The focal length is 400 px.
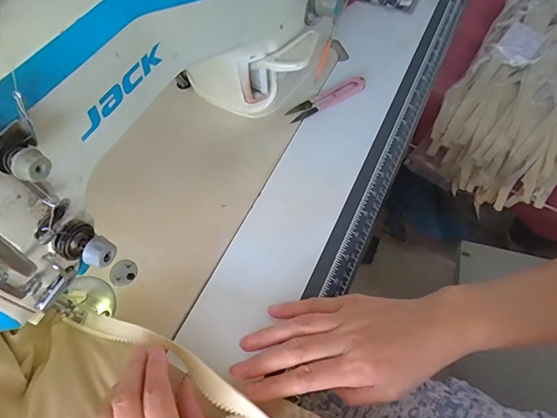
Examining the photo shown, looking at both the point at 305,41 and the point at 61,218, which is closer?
the point at 61,218

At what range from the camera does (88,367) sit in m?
0.309

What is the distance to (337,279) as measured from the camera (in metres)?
0.360

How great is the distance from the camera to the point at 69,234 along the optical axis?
23.8cm

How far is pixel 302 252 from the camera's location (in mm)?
369

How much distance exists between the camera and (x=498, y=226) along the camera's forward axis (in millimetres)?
944

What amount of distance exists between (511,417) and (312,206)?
30.7 centimetres

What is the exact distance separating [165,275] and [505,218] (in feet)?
2.715

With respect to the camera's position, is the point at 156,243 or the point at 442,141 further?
the point at 442,141

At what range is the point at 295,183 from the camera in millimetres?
404

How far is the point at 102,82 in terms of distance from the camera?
8.80 inches

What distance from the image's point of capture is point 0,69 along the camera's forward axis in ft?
0.594

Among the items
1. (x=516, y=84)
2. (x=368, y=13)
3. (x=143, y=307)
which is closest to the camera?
(x=143, y=307)

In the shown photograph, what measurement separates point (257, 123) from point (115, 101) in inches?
9.10

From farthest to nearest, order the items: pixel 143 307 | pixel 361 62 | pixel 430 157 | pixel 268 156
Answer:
pixel 430 157, pixel 361 62, pixel 268 156, pixel 143 307

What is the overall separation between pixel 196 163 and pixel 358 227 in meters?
0.183

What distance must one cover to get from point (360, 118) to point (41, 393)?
385 millimetres

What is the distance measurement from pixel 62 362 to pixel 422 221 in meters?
0.867

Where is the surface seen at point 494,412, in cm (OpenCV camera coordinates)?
(23.1, 21.8, 42.7)

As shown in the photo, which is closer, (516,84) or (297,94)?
(297,94)

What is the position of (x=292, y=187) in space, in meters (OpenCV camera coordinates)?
(0.014, -0.022, 0.401)

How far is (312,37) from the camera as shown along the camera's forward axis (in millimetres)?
377

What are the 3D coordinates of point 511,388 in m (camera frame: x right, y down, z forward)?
(0.347, 0.268, 0.596)
